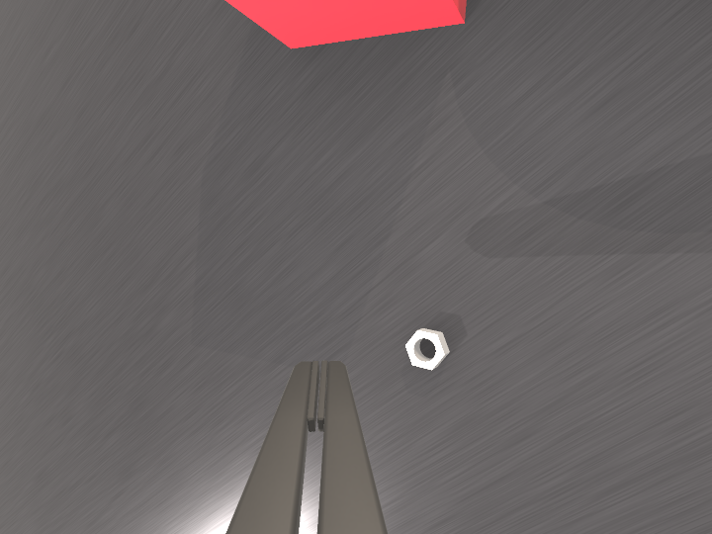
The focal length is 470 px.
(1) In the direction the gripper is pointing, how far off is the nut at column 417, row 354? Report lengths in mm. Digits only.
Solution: 15
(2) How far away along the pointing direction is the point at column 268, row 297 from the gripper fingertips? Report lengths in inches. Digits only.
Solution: 2
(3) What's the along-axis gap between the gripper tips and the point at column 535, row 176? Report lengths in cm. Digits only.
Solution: 3
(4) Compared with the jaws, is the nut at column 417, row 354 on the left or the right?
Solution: right
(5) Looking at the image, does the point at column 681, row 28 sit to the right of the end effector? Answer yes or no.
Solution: yes
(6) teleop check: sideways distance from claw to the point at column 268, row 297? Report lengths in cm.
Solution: 2 left
